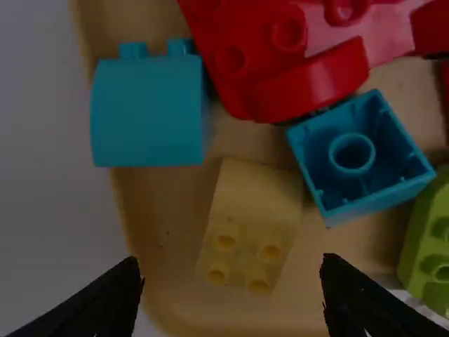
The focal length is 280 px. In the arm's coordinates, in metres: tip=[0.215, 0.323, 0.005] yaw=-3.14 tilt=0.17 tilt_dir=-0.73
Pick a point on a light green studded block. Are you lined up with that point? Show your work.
Light green studded block: pixel (428, 246)
Spot straight below the gripper: (235, 253)
Gap right in the picture ≈ 0.069 m
Gap up in the picture ≈ 0.007 m
Picture right, in the arm's axes = (cos(yaw), sin(yaw)) = (cos(-3.14), sin(-3.14)) = (-1.000, -0.002)
Picture up, in the arm's axes = (-sin(yaw), cos(yaw)) = (0.002, -1.000)
Move = gap right · picture right + gap up · picture up = 0.069 · (-1.000, -0.002) + 0.007 · (0.002, -1.000) = (-0.069, -0.007) m
New position = tip + move = (0.215, 0.323) + (-0.069, -0.007) = (0.146, 0.316) m
Length of the move = √((-0.069)² + (-0.007)²) = 0.069 m
Lined up (within 0.02 m)? 0.069 ≥ 0.02, so no
